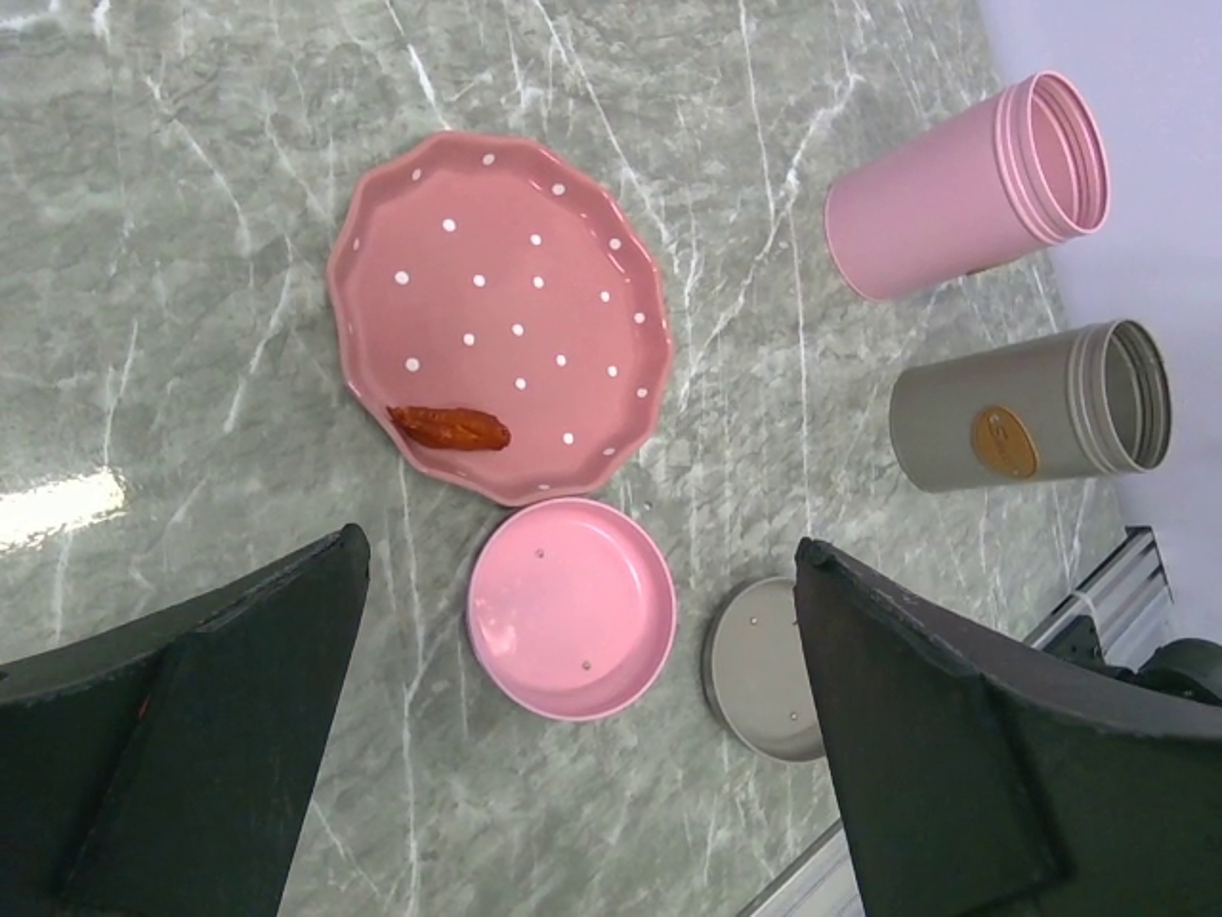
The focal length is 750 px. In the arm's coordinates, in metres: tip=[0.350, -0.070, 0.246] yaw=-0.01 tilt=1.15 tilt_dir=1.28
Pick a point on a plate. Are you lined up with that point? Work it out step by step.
Plate: pixel (499, 316)
Going straight down, the gripper lands at: (322, 578)
Gap right in the picture ≈ 0.076 m
Gap up in the picture ≈ 0.141 m
Picture right, in the arm's axes = (cos(yaw), sin(yaw)) = (cos(-0.01), sin(-0.01)) = (1.000, -0.010)
Picture up, in the arm's axes = (-sin(yaw), cos(yaw)) = (0.010, 1.000)
Move = gap right · picture right + gap up · picture up = 0.076 · (1.000, -0.010) + 0.141 · (0.010, 1.000) = (0.077, 0.140) m
New position = tip + move = (0.350, -0.070) + (0.077, 0.140) = (0.427, 0.070) m
Length of the move = √(0.077² + 0.140²) = 0.160 m
Lined up (within 0.02 m)? 0.160 ≥ 0.02, so no
